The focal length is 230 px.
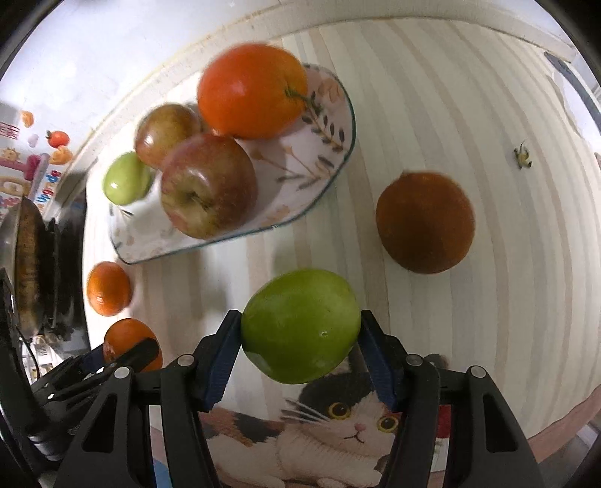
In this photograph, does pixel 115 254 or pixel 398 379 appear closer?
pixel 398 379

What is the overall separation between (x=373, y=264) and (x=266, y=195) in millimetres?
88

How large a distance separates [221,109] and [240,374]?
0.194m

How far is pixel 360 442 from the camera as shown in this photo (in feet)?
0.430

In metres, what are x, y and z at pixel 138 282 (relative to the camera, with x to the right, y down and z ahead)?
(-0.181, 0.031, 0.215)

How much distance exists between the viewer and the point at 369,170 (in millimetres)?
148

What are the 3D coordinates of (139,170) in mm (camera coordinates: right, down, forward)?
(-161, -86, 183)

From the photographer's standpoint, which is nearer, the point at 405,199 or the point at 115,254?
the point at 405,199

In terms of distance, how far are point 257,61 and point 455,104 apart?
0.157 m

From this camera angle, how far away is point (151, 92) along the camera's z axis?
8.83 inches

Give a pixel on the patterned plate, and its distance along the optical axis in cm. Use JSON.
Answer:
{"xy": [323, 150], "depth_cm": 14.6}

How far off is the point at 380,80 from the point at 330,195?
0.120 metres

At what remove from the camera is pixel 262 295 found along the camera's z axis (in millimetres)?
105

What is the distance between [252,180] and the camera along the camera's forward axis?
127 mm

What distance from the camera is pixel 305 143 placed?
156 mm

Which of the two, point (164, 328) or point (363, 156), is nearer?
point (363, 156)

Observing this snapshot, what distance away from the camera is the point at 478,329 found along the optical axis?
11.6cm

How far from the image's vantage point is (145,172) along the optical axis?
0.630ft
